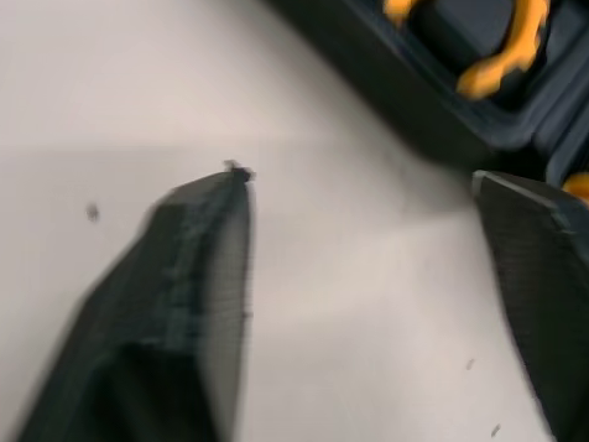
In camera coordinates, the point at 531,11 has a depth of 15.6cm.
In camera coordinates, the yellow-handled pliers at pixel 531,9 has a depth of 15.6cm.
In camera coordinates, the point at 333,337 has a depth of 12.4cm.
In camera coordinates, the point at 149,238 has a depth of 7.1cm.
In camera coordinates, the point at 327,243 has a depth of 13.5cm.
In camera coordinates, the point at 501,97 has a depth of 14.3cm.
